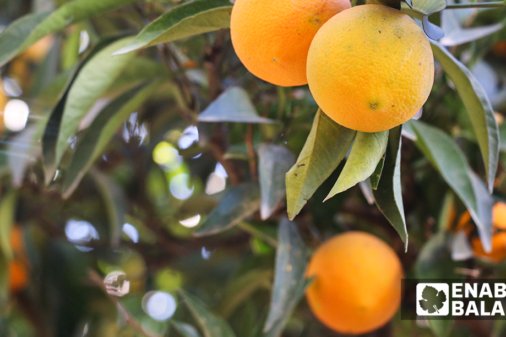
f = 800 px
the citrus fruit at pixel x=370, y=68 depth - 377 millimetres
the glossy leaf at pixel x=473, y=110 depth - 461 millimetres
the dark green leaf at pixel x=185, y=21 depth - 452 millimetres
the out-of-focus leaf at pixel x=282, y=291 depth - 523 millimetres
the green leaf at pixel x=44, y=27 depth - 528 millimetres
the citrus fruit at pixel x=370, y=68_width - 61 millimetres
